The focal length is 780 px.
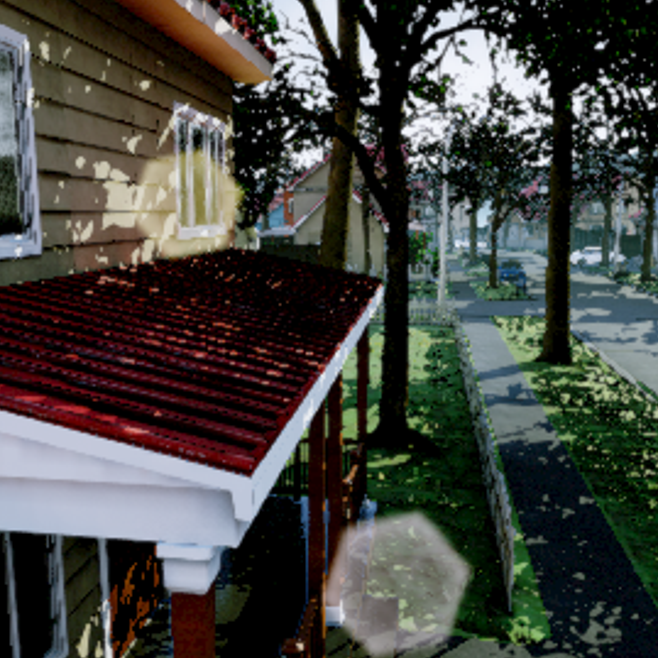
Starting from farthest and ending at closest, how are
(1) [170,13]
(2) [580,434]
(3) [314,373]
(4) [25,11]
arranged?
(2) [580,434] → (1) [170,13] → (4) [25,11] → (3) [314,373]

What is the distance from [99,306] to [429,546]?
703 centimetres

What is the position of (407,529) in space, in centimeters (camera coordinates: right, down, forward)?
(106, 285, 1100)

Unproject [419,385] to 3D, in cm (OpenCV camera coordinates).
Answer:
(227, 152, 2049)

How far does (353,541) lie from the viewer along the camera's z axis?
31.3 feet

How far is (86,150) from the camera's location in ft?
19.7

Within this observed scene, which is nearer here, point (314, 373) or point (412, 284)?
point (314, 373)

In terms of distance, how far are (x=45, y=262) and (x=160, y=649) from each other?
386 cm

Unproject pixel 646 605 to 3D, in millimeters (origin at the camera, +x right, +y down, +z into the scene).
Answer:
(3616, 3202, 9119)

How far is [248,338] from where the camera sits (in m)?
4.75

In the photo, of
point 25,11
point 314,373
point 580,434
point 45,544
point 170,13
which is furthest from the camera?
point 580,434

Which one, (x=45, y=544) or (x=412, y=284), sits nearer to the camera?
(x=45, y=544)

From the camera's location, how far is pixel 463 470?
13.8 meters

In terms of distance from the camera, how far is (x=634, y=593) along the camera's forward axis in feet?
30.9

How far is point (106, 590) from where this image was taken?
6.36 metres

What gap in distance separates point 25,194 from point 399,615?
604 cm

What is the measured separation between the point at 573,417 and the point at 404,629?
1061cm

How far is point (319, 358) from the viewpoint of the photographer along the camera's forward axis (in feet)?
15.3

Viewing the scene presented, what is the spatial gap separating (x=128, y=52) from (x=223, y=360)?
393 centimetres

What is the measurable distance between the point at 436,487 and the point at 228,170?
6.04 meters

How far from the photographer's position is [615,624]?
8.66 m

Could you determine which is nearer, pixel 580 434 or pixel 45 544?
pixel 45 544

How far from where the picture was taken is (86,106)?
596cm
